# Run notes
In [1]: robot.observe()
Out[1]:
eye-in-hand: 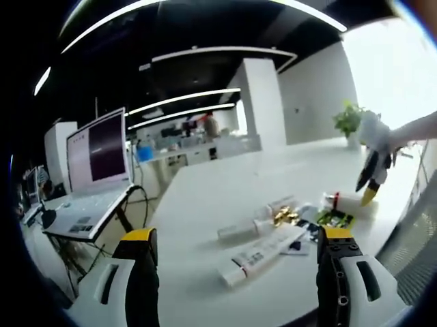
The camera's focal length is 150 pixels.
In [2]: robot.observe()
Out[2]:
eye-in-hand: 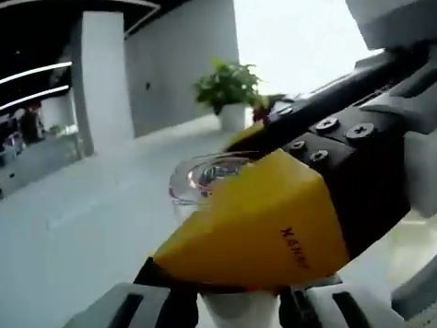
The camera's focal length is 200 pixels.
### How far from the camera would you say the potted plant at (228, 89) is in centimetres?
85.7 cm

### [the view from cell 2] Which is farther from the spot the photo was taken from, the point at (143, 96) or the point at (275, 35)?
The point at (143, 96)

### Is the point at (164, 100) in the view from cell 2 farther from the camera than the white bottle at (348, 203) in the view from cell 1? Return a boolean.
True

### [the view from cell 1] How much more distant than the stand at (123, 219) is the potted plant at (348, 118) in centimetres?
34.3 cm

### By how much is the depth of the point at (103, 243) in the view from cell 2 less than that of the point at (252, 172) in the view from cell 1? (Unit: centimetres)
45.1 cm

